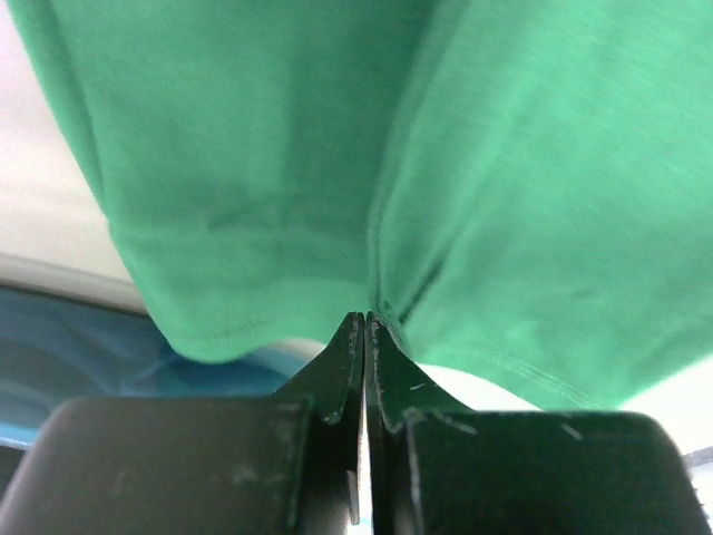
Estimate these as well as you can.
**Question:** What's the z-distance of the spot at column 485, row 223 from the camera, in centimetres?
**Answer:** About 13.7 cm.

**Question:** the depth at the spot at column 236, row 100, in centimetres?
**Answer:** About 11.4 cm.

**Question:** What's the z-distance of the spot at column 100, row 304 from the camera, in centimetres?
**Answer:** About 22.9 cm.

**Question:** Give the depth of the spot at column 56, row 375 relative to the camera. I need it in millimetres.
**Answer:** About 189 mm.

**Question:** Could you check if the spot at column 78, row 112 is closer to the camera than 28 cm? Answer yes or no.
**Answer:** Yes.

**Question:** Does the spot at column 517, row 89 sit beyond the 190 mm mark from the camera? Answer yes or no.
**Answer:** No.

